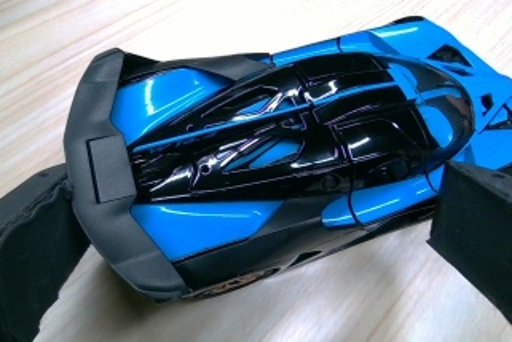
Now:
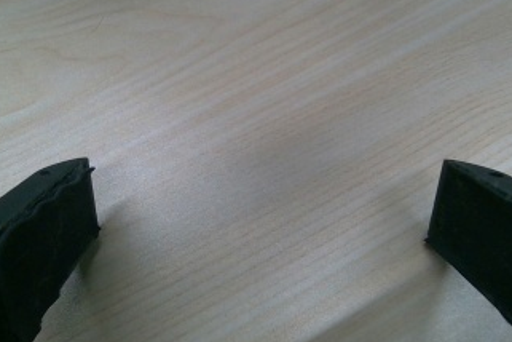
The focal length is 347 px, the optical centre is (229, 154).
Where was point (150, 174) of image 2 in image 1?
out of view
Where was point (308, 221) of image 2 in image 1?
out of view
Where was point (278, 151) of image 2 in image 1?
out of view
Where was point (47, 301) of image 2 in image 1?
on the gripper
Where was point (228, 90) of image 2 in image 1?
out of view
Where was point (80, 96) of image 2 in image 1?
out of view
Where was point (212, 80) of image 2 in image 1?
out of view
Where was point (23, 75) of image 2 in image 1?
out of view
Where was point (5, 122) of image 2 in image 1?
out of view
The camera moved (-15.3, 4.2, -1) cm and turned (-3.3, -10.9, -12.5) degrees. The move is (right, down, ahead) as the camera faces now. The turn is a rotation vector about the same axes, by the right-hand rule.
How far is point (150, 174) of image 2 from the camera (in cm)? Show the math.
Match in image 1: out of view, so can't triangulate
Estimated depth ≈ 10.6 cm
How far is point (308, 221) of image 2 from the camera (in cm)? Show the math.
Match in image 1: out of view, so can't triangulate
Estimated depth ≈ 10.0 cm
